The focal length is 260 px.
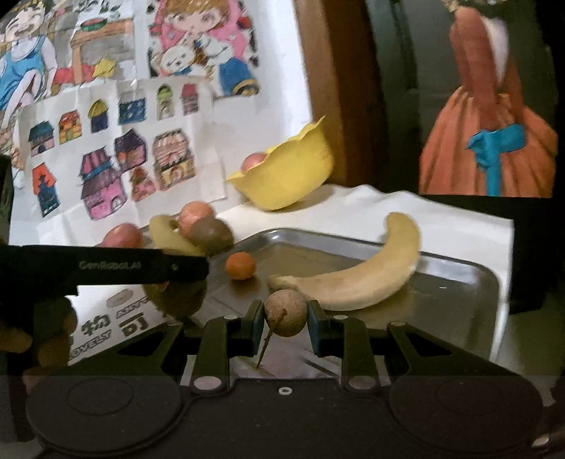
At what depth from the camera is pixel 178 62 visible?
0.375m

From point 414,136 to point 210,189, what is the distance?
0.577 m

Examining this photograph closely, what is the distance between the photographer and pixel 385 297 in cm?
20.2

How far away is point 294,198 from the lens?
0.433 meters

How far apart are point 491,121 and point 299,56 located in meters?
0.597

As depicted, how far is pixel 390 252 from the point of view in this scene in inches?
8.49

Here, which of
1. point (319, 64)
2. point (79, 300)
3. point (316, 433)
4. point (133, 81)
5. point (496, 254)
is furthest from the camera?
point (319, 64)

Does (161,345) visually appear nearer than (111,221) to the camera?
Yes

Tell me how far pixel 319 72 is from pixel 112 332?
0.602 meters

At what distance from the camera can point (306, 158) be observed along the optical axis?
397 mm

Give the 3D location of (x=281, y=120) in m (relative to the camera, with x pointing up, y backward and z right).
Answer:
(0.297, -0.590, -0.009)

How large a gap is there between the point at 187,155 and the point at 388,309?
41.9 centimetres

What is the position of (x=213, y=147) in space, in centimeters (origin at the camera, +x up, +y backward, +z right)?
(18.7, -47.9, -14.1)

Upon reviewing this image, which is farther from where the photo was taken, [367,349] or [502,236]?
[502,236]

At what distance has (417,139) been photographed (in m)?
0.653

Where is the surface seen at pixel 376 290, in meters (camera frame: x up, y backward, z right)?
(-0.037, -0.197, 0.072)

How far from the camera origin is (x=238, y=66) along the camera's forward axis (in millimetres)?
465

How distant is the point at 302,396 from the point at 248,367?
0.135 m

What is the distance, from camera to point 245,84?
49.1cm

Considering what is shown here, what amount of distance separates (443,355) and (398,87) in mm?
760

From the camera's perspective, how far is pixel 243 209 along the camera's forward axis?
0.517 metres

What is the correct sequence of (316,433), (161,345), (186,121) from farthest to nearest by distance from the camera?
(186,121)
(161,345)
(316,433)

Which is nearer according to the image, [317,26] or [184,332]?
[184,332]
